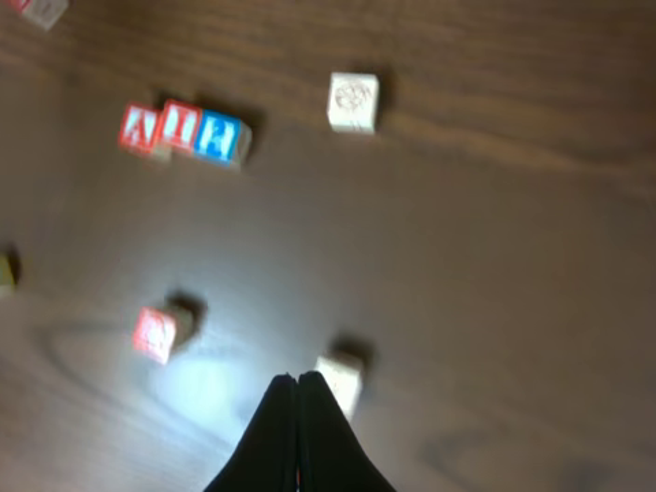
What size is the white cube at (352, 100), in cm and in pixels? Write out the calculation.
Actual size ≈ 3.7 cm
Opposite edges: (351, 132), (354, 74)
Size in the image = √((354 − 351)² + (132 − 74)²) = 58 px
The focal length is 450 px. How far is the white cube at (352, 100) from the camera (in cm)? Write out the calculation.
Depth = focal length × actual size / size in the image = 450 × 3.7 / 58 = 28.7 cm
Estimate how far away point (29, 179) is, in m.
0.383
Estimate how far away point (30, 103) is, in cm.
38.1
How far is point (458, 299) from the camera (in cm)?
31.2
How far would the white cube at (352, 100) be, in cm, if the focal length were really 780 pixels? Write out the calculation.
Depth = focal length × actual size / size in the image = 780 × 3.7 / 58 = 49.8 cm
